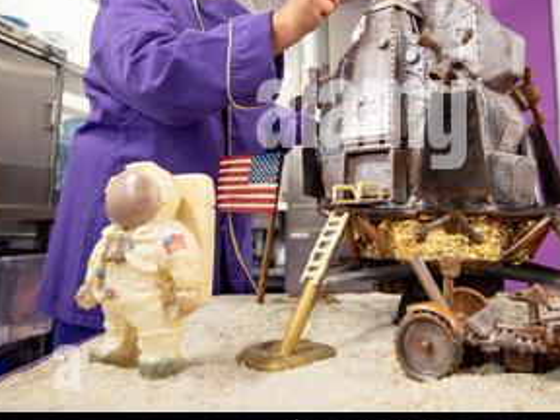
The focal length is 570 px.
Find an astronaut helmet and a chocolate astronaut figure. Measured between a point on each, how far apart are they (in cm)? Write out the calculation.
Astronaut helmet: at (140, 195), depth ≈ 71.7 cm
Chocolate astronaut figure: at (150, 267), depth ≈ 70.8 cm
Difference in the image plane ≈ 9.0 cm
Depth difference = 71.7 - 70.8 = 0.9 cm
Total distance = sqrt(difference in the image plane^2 + depth difference^2) = sqrt(9.0^2 + 0.9^2) = 9.0 cm
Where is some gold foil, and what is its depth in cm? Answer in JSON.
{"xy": [448, 240], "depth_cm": 92.3}
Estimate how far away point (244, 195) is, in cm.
99.8
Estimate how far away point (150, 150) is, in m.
0.947
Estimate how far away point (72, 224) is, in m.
0.944
